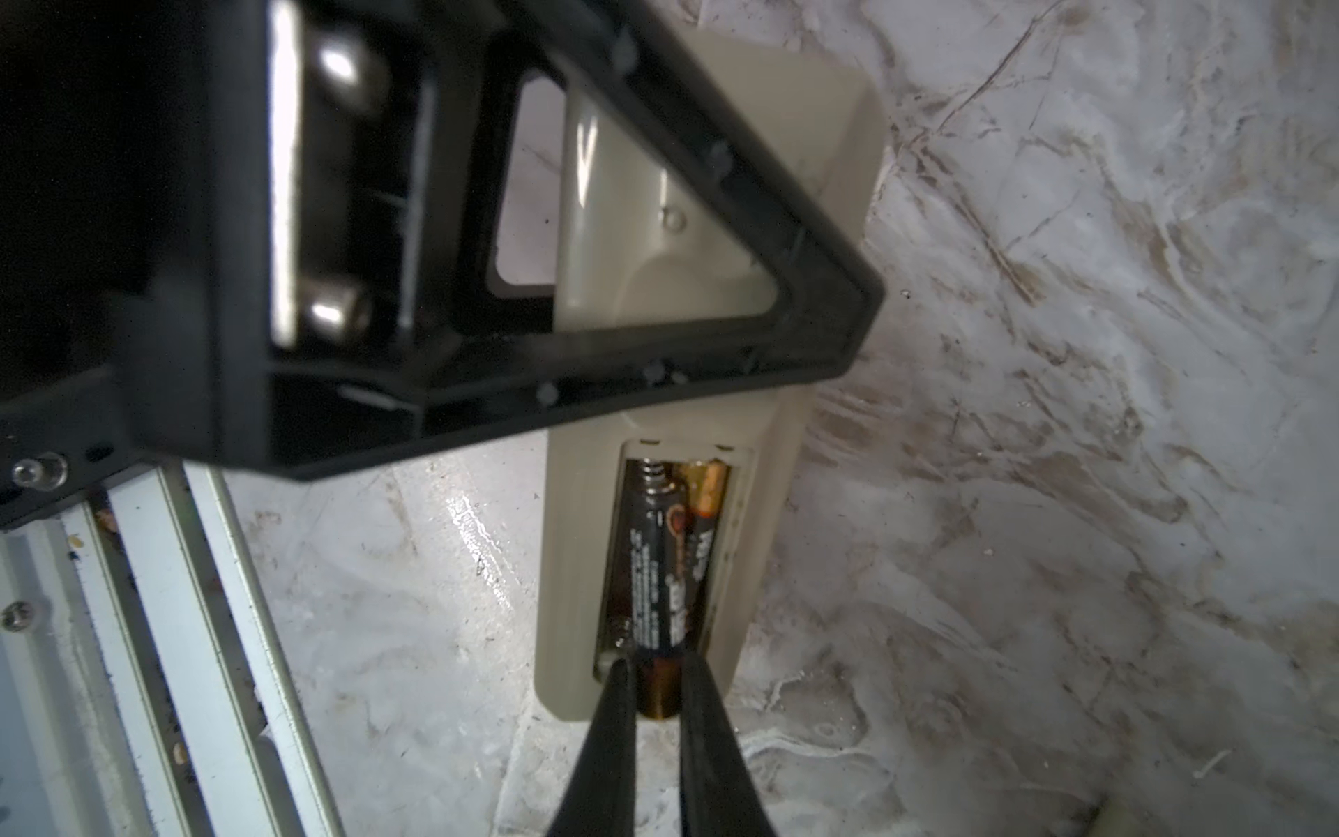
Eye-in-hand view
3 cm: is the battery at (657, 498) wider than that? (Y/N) N
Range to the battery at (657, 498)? About 0.085 m
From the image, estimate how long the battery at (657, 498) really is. About 0.050 m
